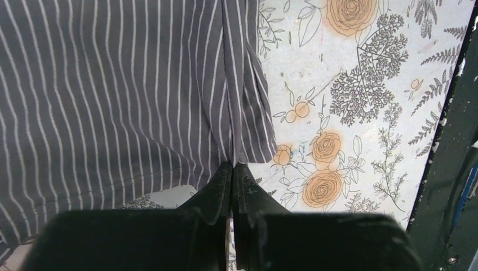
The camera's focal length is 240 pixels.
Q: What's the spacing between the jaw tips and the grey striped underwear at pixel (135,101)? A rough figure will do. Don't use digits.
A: Three inches.
